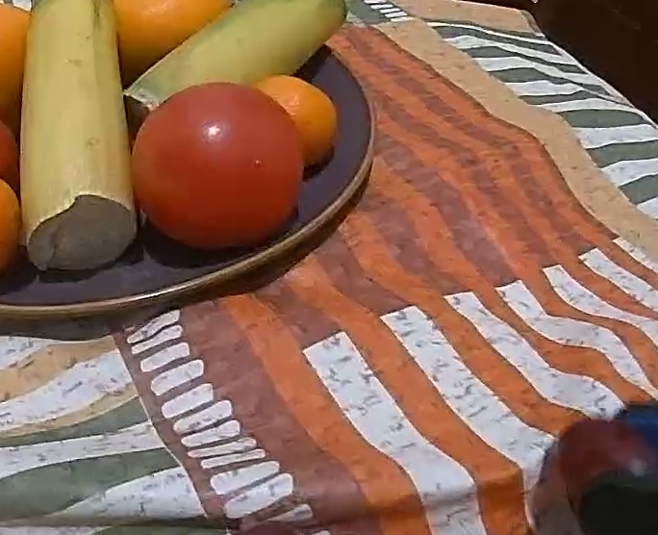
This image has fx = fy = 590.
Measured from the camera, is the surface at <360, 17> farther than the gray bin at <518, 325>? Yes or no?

Not in view

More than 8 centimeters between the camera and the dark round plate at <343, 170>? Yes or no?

Yes

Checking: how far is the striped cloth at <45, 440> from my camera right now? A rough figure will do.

12 centimeters

